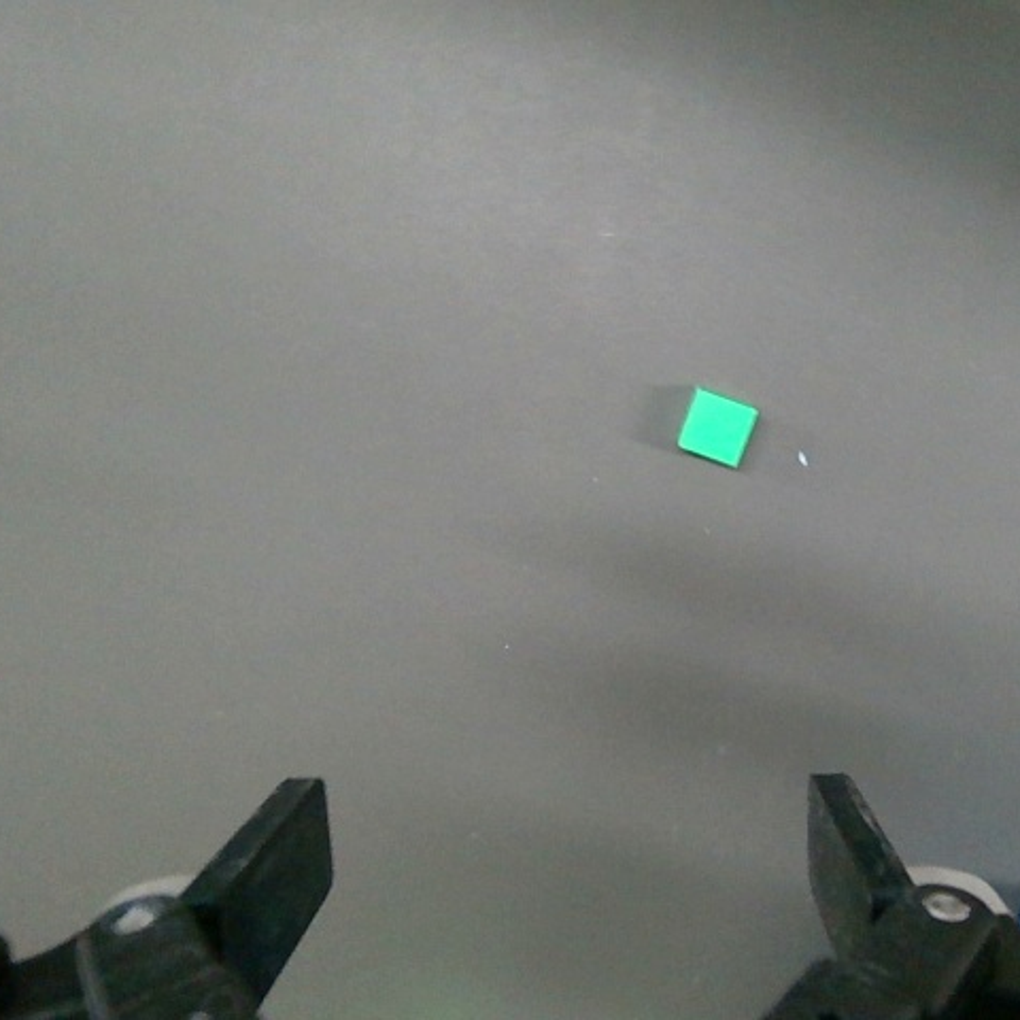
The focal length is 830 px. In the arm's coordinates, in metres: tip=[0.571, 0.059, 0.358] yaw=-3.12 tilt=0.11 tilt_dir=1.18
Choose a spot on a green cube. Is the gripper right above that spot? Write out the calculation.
Green cube: pixel (717, 426)
Where the gripper would land: (632, 510)
Offset right in the picture ≈ 0.052 m
Offset up in the picture ≈ 0.053 m
Picture right, in the arm's axes = (cos(yaw), sin(yaw)) = (cos(-3.12), sin(-3.12)) = (-1.000, -0.022)
Picture up, in the arm's axes = (-sin(yaw), cos(yaw)) = (0.022, -1.000)
Move = offset right * picture right + offset up * picture up = 0.052 * (-1.000, -0.022) + 0.053 * (0.022, -1.000) = (-0.051, -0.054) m
New position = tip + move = (0.571, 0.059) + (-0.051, -0.054) = (0.520, 0.005) m
Length of the move = sqrt((-0.051)^2 + (-0.054)^2) = 0.074 m
Lined up (within 0.02 m)? 0.074 >= 0.02, so no
